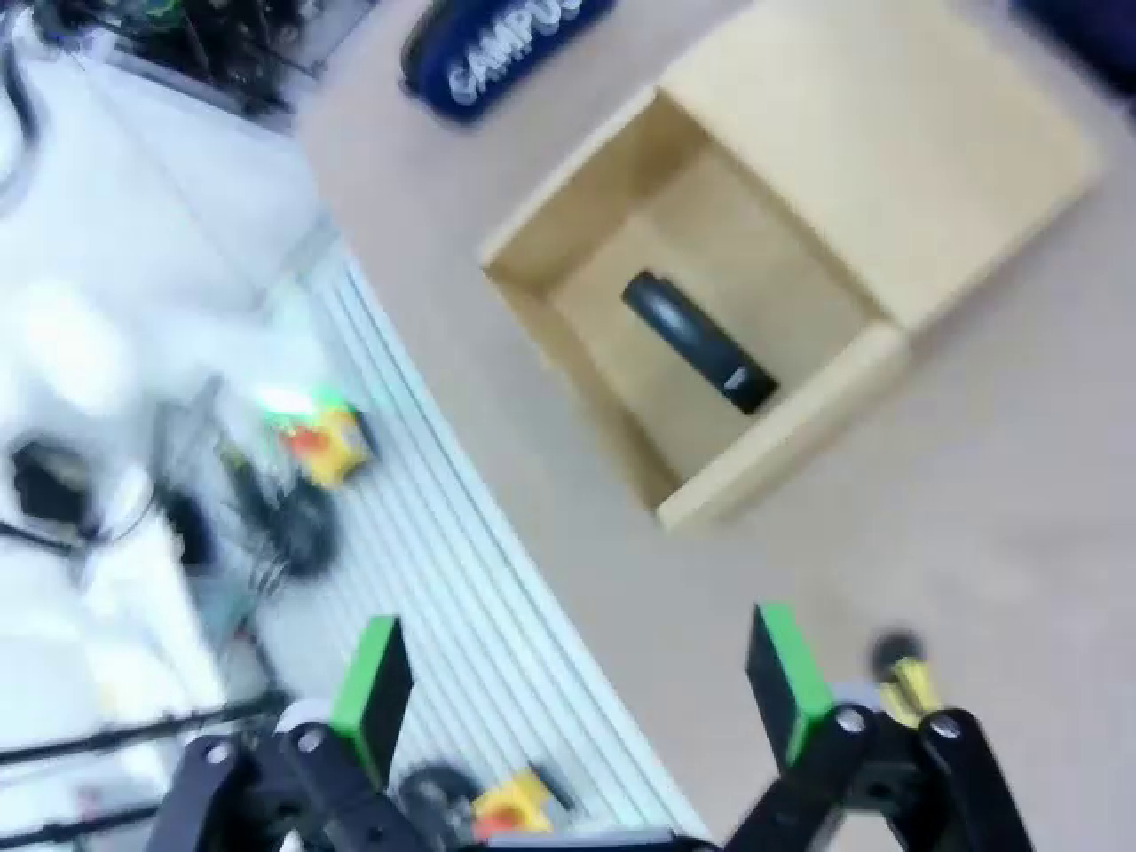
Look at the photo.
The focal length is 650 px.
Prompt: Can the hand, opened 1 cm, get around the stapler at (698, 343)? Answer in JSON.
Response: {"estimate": false}

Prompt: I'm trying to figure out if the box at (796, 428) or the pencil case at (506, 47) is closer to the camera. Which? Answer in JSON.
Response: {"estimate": "box"}

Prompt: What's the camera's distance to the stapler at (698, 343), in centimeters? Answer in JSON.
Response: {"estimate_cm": 41.4}

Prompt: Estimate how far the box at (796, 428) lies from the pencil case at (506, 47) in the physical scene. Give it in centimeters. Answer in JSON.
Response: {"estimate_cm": 43.0}

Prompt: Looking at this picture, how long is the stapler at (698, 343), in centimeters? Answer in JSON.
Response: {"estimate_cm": 12.0}

